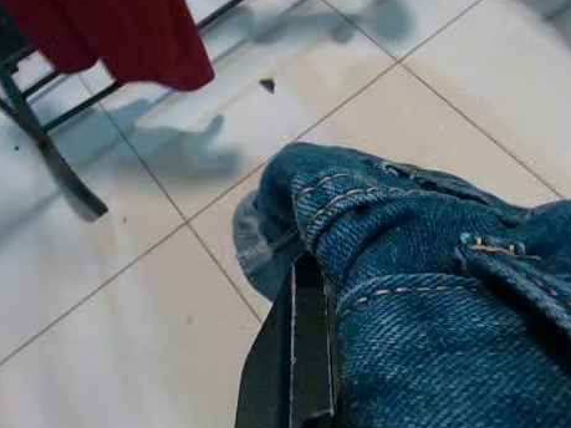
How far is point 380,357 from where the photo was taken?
0.070m

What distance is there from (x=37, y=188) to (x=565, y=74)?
1.070 m

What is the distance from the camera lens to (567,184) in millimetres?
884

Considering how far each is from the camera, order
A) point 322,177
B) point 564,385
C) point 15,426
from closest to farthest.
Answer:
point 564,385
point 322,177
point 15,426

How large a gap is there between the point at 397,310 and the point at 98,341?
3.073 ft

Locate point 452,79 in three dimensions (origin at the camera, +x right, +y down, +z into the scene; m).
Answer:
(0.330, -0.267, 0.991)

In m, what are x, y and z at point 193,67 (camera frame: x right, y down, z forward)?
(-0.152, -0.242, 0.843)

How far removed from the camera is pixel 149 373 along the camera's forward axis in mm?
883

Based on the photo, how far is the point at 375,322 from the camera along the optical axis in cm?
7.3

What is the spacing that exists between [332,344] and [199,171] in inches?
37.27

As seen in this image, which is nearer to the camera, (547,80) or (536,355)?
(536,355)

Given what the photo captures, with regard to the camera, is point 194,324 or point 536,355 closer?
point 536,355

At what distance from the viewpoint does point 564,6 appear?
1.015 m

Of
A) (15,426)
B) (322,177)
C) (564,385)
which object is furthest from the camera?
(15,426)

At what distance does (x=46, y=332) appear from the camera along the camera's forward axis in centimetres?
93.9

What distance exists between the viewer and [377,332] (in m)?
0.072

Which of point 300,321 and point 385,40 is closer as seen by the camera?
point 300,321

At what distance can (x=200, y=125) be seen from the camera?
103.9 cm

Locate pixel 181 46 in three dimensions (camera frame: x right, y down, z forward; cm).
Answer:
(-16.3, -26.2, 79.8)

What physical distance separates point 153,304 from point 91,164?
33.0 centimetres

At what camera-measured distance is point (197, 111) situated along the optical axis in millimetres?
1053

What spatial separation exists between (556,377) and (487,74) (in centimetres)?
103.7

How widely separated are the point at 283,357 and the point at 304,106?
3.183 ft
